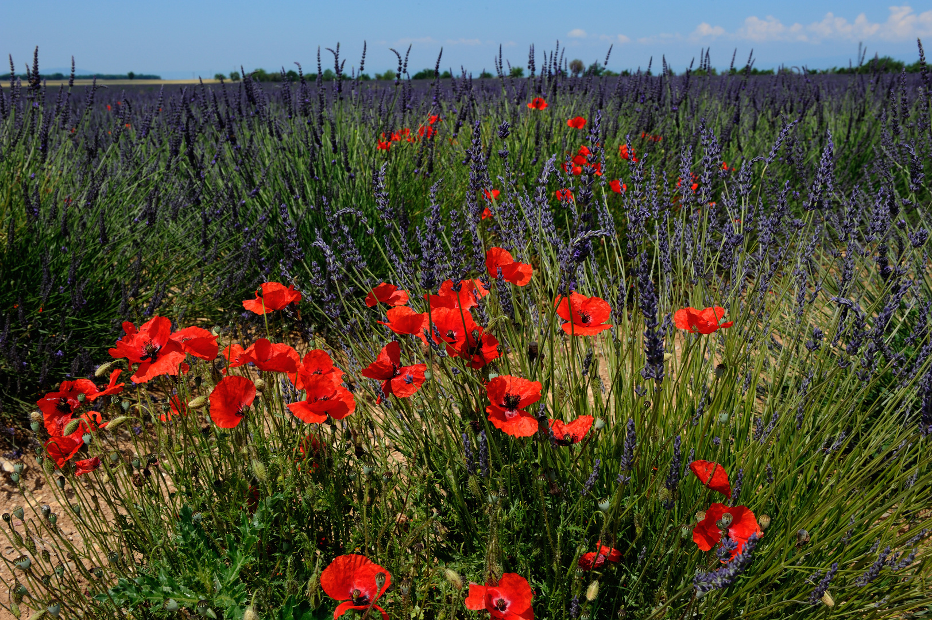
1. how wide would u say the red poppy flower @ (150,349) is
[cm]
7.5 cm
